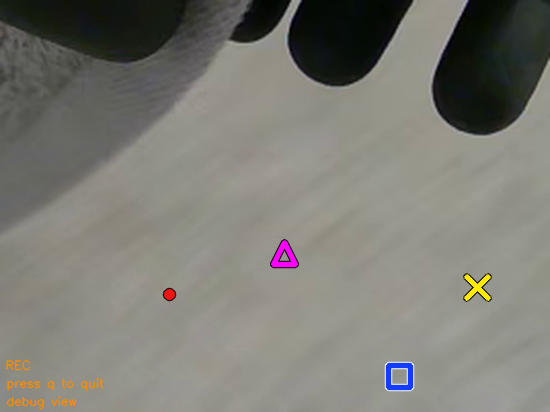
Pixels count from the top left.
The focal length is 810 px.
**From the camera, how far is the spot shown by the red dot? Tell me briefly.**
Close to 0.536 metres.

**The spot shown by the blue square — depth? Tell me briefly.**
0.565 metres from the camera.

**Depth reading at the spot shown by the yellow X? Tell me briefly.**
Approximately 0.566 metres.

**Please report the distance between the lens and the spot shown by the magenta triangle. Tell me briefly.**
About 0.544 metres.

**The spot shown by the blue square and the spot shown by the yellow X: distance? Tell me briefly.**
0.079 metres

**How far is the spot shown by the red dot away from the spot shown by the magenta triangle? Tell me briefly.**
0.080 metres

